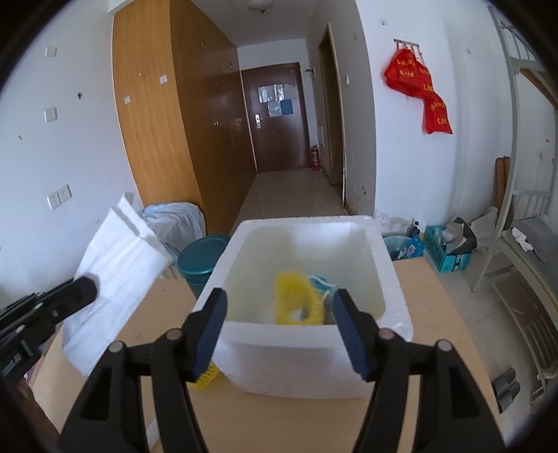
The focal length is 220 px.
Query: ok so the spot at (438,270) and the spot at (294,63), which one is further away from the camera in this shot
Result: the spot at (294,63)
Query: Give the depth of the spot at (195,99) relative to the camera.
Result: 4.4 ft
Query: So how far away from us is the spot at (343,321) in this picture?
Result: 0.3 ft
